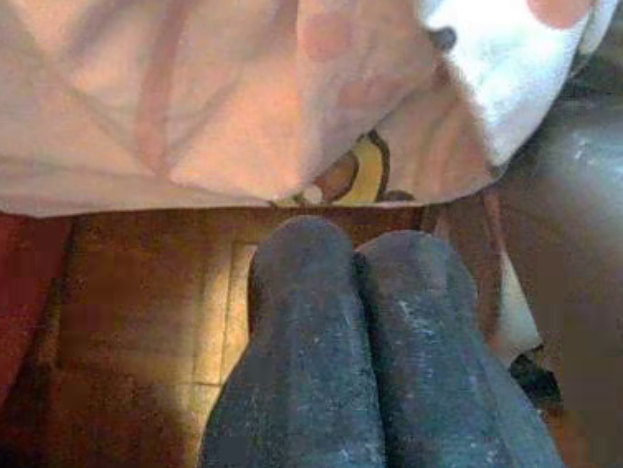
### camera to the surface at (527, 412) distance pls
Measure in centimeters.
Estimated at 6.2 centimeters.

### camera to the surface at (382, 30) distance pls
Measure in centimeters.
Estimated at 14.9 centimeters.

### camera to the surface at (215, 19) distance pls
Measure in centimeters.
Estimated at 18.3 centimeters.

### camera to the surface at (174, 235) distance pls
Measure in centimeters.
Estimated at 61.2 centimeters.

